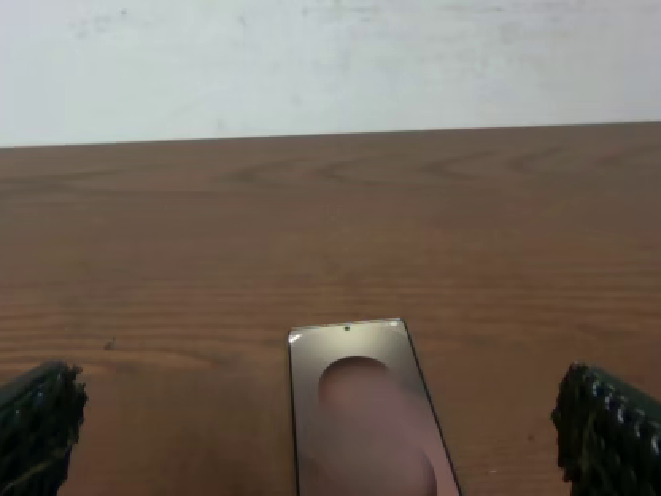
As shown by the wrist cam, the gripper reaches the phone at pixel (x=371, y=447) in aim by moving down.
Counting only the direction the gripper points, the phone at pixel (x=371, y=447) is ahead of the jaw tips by 11 centimetres.
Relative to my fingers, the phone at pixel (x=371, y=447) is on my right.
